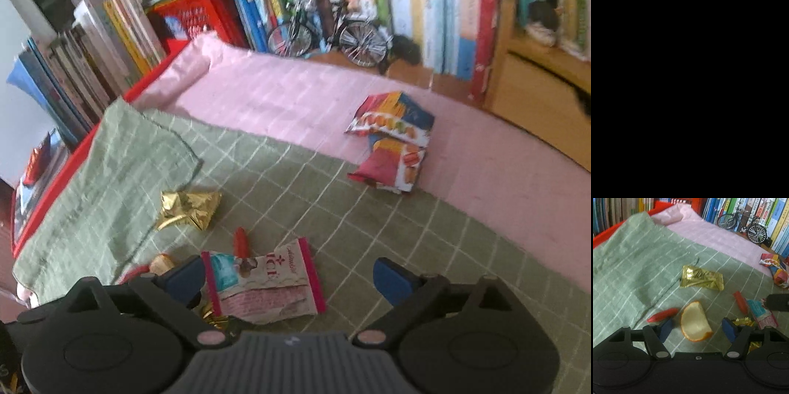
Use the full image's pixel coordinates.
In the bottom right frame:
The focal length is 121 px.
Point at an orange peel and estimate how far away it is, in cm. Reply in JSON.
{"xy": [695, 322], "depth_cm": 15.4}
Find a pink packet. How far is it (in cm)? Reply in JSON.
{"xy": [762, 316], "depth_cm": 14.5}
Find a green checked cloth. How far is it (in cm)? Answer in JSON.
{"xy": [618, 272], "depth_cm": 19.4}
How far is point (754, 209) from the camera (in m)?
0.30
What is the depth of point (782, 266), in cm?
26.0
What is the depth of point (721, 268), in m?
0.24
